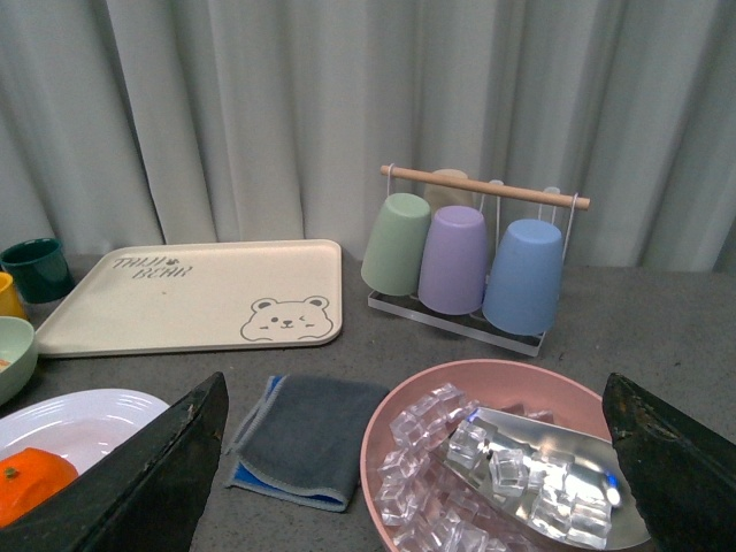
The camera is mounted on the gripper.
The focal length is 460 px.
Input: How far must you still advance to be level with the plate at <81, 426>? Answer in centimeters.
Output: The plate at <81, 426>: 22.5 cm.
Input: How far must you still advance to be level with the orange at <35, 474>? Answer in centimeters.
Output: The orange at <35, 474>: 14.3 cm.
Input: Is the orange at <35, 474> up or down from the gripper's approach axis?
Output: The gripper should go down.
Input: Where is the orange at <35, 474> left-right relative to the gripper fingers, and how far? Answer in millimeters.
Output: Looks like 255 mm to the left.
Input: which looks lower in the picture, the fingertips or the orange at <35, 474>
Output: The orange at <35, 474> is lower in the picture.
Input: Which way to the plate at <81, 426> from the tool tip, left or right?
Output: Easy: left.
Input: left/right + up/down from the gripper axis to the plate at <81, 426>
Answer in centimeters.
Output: Go 27.9 cm to the left and 26.2 cm down.
